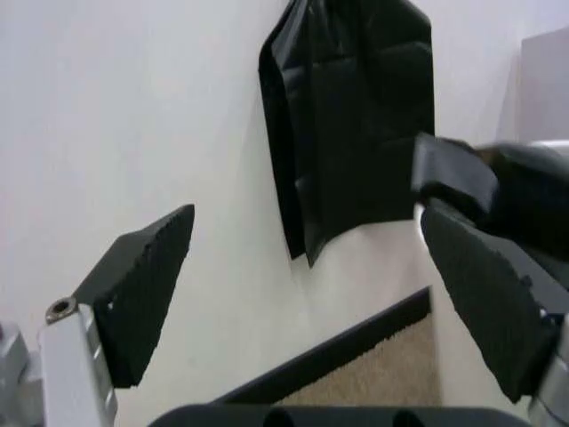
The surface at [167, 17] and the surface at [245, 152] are 7 inches apart.
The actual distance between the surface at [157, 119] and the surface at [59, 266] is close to 8 inches.
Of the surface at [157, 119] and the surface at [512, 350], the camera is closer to the surface at [512, 350].
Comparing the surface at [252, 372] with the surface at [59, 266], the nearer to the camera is the surface at [59, 266].
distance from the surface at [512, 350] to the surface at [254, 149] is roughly 17 inches
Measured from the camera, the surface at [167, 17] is 17 inches away.
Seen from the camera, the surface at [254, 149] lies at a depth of 19 inches.
